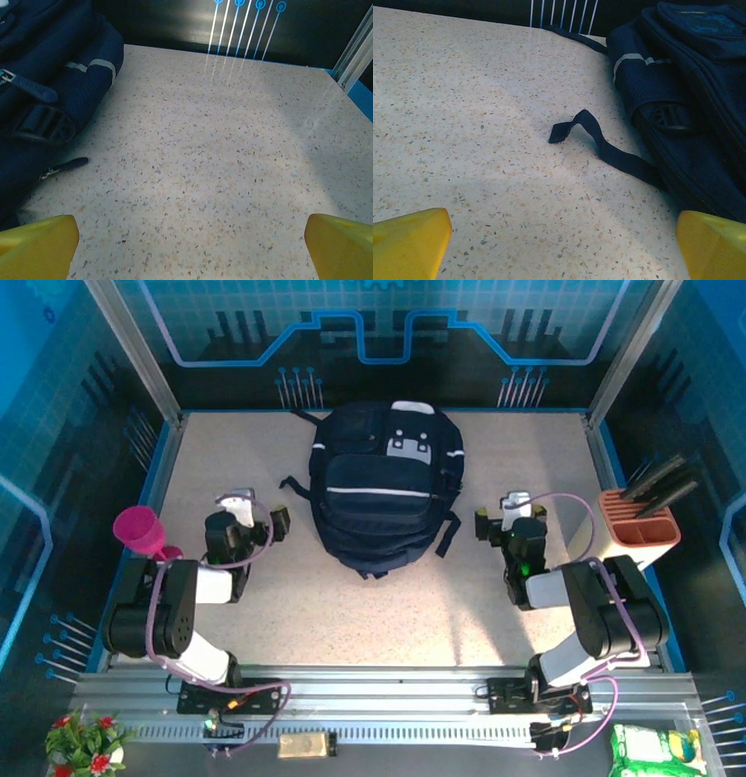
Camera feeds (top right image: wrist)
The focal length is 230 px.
Current distance from fingertips to the strap located at x=606, y=151? In cm, please. A rough figure will do. Return JSON. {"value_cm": 14}
